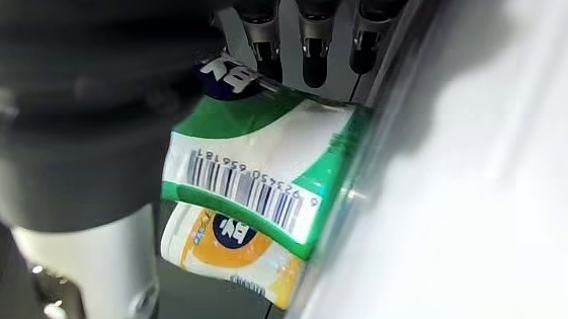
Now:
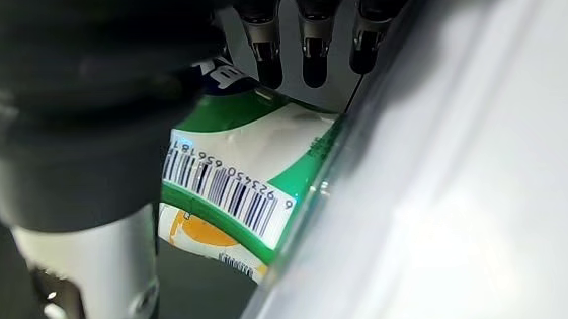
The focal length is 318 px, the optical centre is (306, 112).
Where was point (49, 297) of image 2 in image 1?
on the gripper
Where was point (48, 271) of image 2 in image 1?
on the gripper
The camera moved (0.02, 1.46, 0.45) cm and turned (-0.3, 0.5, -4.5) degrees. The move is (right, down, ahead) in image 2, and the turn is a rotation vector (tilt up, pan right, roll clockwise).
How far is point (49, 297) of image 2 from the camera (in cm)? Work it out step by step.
In image 1: it moves with the camera, so can't triangulate
Depth ≈ 5.7 cm
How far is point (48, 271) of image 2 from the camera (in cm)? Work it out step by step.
In image 1: it moves with the camera, so can't triangulate
Depth ≈ 5.4 cm
